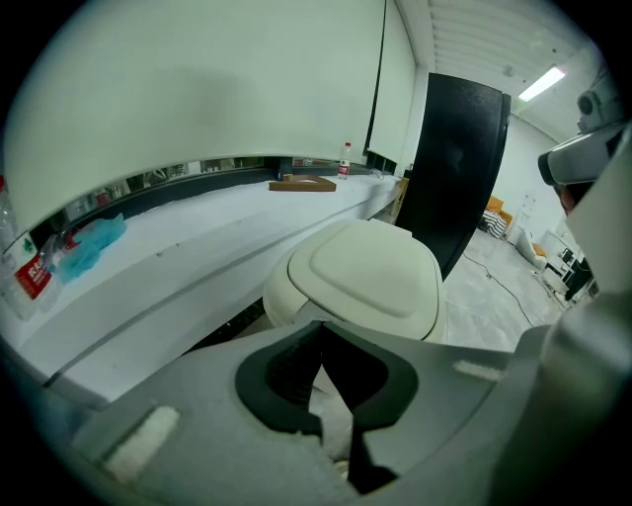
Q1. What's the camera depth reading for the long white counter seen at (197,246)?
A1. 22.9 centimetres

Q2. Distance of the cream trash bin seen at (280,297) relative to the long white counter seen at (197,246)?
A2. 21.0 centimetres

Q3. Which one is farther, camera-wise: the cream trash bin seen at (280,297) or pixel (204,137)?
A3. pixel (204,137)

